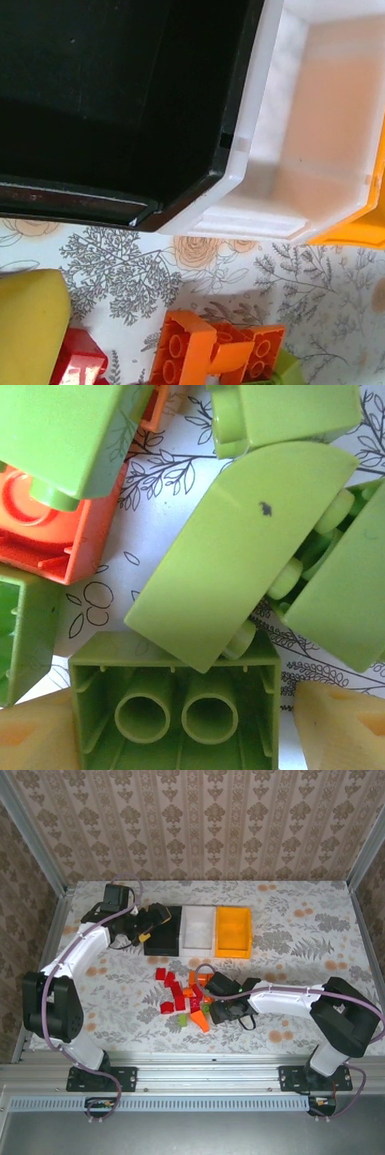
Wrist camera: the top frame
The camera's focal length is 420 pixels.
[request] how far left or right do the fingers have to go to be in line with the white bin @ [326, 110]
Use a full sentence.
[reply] In the left-right direction, the white bin @ [326, 110] is displaced from the claw by 5.0 centimetres right.
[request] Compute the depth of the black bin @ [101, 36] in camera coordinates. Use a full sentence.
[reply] Looking through the camera, the black bin @ [101, 36] is about 22.7 centimetres away.
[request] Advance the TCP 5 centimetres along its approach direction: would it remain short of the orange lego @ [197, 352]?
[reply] Yes.
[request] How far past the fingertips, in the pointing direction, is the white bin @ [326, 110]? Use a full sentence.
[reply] In the gripper's forward direction, the gap from the tips to the white bin @ [326, 110] measures 21.6 centimetres.
